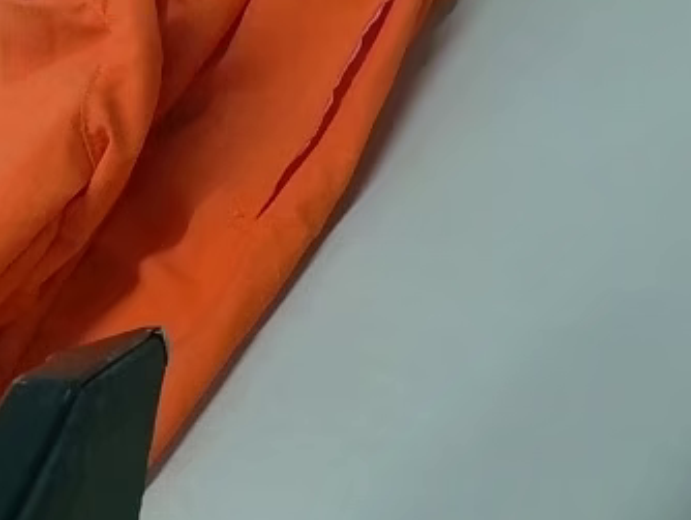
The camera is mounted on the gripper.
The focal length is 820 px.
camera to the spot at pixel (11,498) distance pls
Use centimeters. Its depth is about 6.3cm.
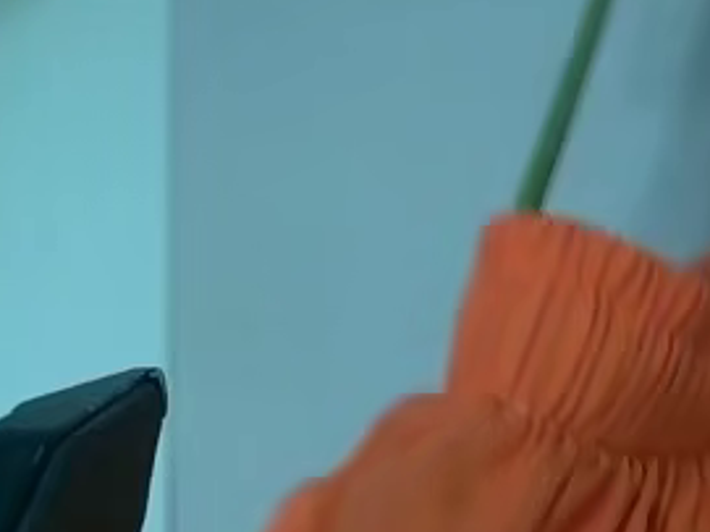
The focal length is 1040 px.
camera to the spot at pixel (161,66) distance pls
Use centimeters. Its depth is about 55.1cm.
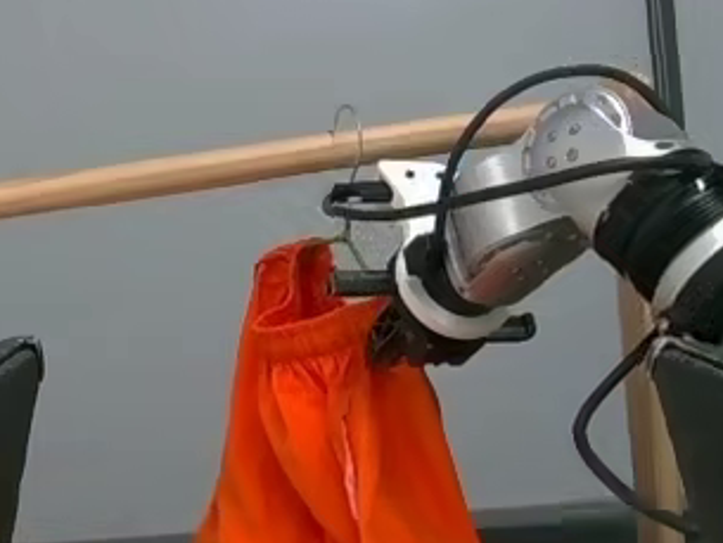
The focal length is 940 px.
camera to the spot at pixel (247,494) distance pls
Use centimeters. Its depth is about 58.7cm.
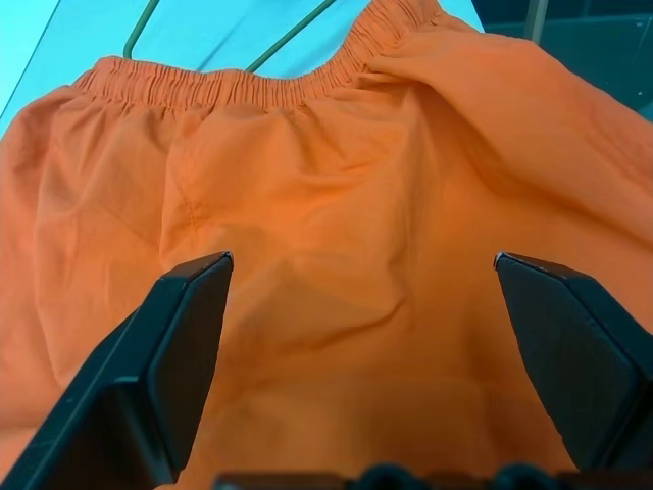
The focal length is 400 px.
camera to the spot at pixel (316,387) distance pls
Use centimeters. Its depth is about 12.1cm.
